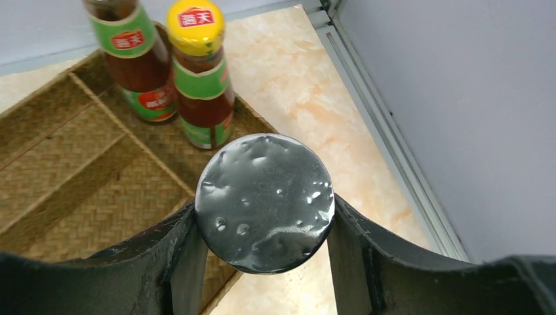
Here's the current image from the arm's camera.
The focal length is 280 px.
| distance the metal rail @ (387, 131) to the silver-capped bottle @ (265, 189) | 34 cm. |
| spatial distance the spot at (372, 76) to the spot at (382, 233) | 42 cm. |
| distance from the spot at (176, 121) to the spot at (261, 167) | 26 cm. |
